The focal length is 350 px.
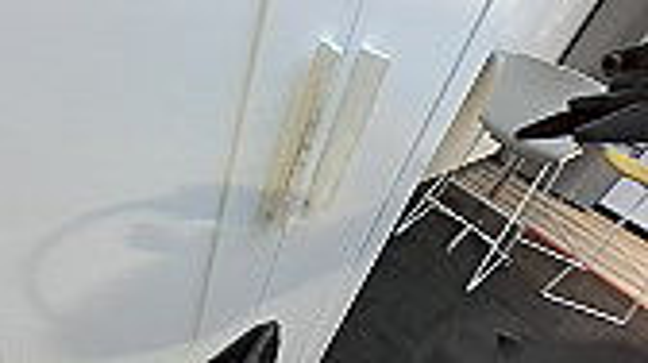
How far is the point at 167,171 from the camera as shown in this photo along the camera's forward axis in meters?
0.301

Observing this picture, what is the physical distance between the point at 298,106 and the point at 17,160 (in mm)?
229

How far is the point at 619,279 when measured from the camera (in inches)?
84.56

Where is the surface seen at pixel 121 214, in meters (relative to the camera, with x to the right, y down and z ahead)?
(-0.168, 0.019, 0.293)

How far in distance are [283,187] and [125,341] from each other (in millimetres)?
249

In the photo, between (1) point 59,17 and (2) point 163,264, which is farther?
(2) point 163,264

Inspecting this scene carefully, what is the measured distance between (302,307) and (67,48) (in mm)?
628

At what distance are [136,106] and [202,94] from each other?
0.051m

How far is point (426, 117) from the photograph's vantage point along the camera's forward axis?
59.7 cm

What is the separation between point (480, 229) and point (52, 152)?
2.341m

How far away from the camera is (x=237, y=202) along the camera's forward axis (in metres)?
0.385

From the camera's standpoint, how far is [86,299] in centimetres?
31.8

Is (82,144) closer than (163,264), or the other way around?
(82,144)

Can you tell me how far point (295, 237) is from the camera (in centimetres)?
52.6

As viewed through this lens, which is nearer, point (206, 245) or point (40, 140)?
point (40, 140)

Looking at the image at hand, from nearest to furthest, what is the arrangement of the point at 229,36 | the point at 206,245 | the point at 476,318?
the point at 229,36
the point at 206,245
the point at 476,318

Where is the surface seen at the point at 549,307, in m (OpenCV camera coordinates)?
(1.200, 0.603, 1.796)

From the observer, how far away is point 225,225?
395 millimetres

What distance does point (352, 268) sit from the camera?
0.807m

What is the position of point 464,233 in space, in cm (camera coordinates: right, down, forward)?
(87.4, 25.4, 208.0)

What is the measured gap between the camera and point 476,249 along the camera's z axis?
6.747 ft

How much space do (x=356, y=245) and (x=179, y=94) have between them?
21.02 inches

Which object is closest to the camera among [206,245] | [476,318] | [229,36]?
[229,36]
